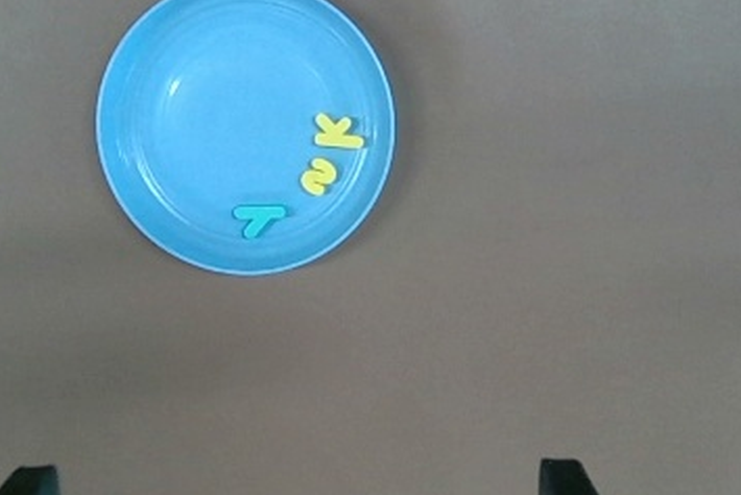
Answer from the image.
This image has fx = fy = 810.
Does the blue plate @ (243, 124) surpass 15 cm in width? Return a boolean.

true

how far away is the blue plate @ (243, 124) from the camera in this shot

0.555 m

